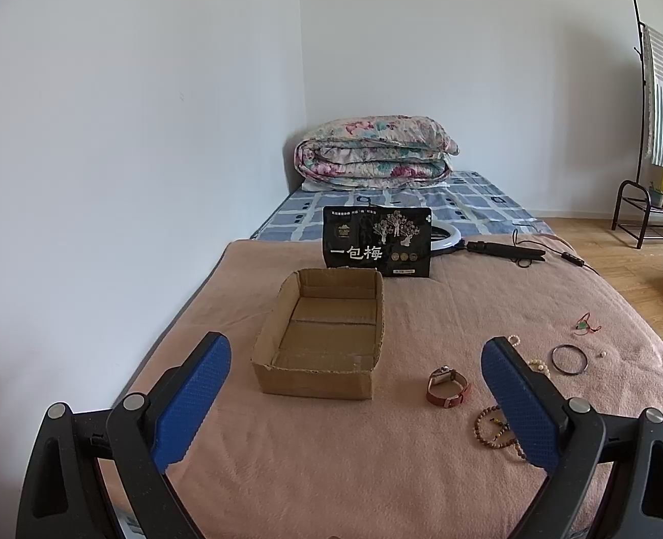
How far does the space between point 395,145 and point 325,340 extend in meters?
1.05

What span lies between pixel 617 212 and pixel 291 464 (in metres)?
2.37

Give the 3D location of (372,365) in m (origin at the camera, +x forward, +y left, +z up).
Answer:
(0.449, -0.060, -0.143)

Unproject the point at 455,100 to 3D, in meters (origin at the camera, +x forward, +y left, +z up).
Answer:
(1.560, -0.724, 1.000)

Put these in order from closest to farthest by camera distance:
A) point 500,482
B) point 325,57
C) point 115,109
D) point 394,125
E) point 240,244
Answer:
point 500,482, point 115,109, point 240,244, point 394,125, point 325,57

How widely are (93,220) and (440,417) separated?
1.860ft

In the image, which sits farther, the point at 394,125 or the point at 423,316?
the point at 394,125

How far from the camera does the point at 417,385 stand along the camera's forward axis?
1.345 ft

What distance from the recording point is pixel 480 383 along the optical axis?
0.39 meters

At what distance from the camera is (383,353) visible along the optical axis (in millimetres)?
474

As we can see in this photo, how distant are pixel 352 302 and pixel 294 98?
1301 mm

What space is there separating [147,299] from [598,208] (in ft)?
8.69

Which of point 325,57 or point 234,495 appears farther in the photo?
point 325,57

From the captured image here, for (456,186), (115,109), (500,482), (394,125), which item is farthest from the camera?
(456,186)

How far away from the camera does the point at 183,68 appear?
1.778 feet

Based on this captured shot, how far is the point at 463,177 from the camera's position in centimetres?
157.2

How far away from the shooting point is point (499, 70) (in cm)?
141.3

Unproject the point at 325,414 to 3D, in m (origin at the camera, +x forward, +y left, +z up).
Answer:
(0.387, 0.010, -0.192)

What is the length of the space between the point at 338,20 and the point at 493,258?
163.3 centimetres

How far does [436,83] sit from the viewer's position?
1530 mm

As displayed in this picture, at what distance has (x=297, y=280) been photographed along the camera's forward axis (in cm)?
61.4

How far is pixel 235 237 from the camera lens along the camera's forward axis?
0.91 metres

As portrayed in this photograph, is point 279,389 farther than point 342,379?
Yes
